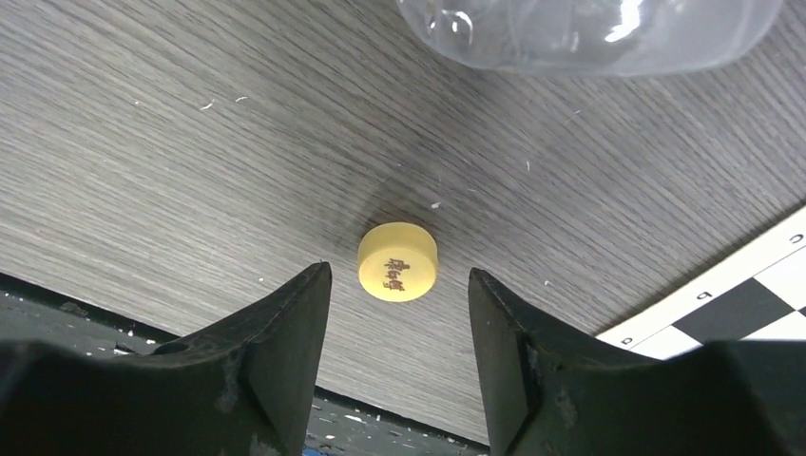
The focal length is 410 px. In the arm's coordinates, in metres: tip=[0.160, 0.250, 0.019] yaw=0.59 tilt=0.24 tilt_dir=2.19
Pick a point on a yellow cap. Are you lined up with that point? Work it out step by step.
Yellow cap: at (398, 246)
Spot straight below the gripper: (396, 275)
Gap right in the picture ≈ 0.000 m
Gap up in the picture ≈ 0.014 m
Picture right, in the arm's axes = (cos(yaw), sin(yaw)) = (cos(0.59), sin(0.59)) = (0.831, 0.556)
Picture up, in the arm's axes = (-sin(yaw), cos(yaw)) = (-0.556, 0.831)
Move = gap right · picture right + gap up · picture up = 0.000 · (0.831, 0.556) + 0.014 · (-0.556, 0.831) = (-0.008, 0.012) m
Target = tip + move = (0.160, 0.250) + (-0.008, 0.012) = (0.152, 0.262) m
Distance to move = √((-0.008)² + 0.012²) = 0.014 m
Lined up (within 0.02 m)? 0.014 < 0.02, so yes
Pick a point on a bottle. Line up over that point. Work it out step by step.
Bottle: at (532, 37)
Spot straight below the gripper: (396, 275)
Gap right in the picture ≈ 0.036 m
Gap up in the picture ≈ 0.079 m
Picture right, in the arm's axes = (cos(yaw), sin(yaw)) = (cos(0.59), sin(0.59)) = (0.831, 0.556)
Picture up, in the arm's axes = (-sin(yaw), cos(yaw)) = (-0.556, 0.831)
Move = gap right · picture right + gap up · picture up = 0.036 · (0.831, 0.556) + 0.079 · (-0.556, 0.831) = (-0.014, 0.086) m
Target = tip + move = (0.160, 0.250) + (-0.014, 0.086) = (0.146, 0.336) m
Distance to move = √((-0.014)² + 0.086²) = 0.087 m
Lined up before moving (within 0.02 m)? 0.087 ≥ 0.02, so no
